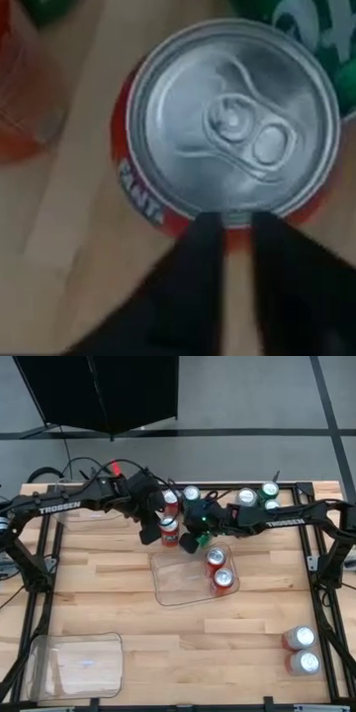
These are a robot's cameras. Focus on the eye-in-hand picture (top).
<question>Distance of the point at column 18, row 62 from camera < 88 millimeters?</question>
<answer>no</answer>
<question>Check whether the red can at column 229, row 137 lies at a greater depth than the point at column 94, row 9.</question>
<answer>no</answer>
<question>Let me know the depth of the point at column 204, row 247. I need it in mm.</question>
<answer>87 millimeters</answer>
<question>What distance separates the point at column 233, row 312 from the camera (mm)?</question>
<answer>252 millimeters</answer>
